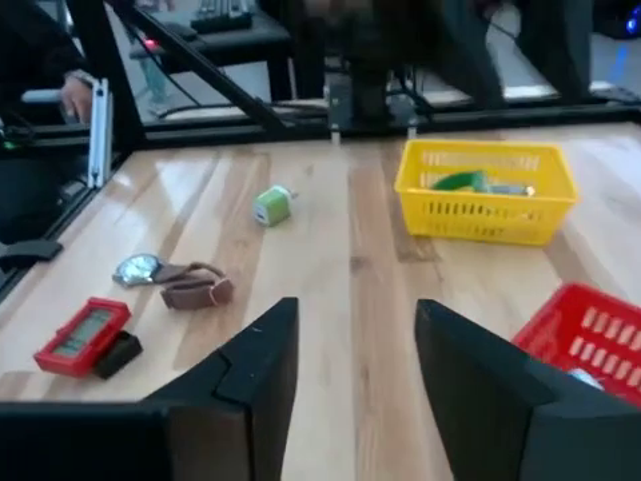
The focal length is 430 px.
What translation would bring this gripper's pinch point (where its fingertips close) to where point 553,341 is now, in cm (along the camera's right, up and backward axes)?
(14.1, -4.6, -16.9)

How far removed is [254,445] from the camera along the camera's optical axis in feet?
0.209

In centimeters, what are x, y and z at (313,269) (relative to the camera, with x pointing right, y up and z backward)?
(-0.7, -2.6, -39.9)

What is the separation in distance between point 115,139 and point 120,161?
0.036 metres

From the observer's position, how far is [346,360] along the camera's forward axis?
0.313m

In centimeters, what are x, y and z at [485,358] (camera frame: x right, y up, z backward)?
(2.8, -2.0, -7.3)

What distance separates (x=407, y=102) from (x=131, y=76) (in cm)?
40.1

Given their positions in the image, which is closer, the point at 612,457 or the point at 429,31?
the point at 612,457

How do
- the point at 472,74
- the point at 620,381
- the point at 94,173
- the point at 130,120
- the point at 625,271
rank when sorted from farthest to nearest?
the point at 130,120, the point at 94,173, the point at 625,271, the point at 620,381, the point at 472,74

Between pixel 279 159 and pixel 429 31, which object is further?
pixel 279 159

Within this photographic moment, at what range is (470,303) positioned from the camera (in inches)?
13.72

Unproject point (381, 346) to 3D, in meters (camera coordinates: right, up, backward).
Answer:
(0.045, -0.078, -0.320)

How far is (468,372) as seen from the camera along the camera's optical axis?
0.248 ft

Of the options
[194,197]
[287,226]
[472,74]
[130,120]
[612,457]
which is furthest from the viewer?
[130,120]

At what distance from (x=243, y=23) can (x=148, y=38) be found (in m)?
0.555

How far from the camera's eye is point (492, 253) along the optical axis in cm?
39.8

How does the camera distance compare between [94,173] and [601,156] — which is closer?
[601,156]

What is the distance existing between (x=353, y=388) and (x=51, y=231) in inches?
15.52

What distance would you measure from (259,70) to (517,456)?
44.77 inches

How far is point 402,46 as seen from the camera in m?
0.211

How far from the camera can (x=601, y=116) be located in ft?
1.995

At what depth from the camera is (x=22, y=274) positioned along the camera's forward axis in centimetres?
42.3

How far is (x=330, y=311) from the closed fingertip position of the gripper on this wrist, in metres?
0.247

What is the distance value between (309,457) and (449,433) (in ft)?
0.649

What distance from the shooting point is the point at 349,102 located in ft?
2.108

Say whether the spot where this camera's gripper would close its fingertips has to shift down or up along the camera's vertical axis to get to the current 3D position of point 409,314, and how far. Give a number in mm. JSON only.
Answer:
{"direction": "down", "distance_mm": 40}

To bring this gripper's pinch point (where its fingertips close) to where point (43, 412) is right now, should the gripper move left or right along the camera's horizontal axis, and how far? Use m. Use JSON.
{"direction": "left", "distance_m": 0.032}
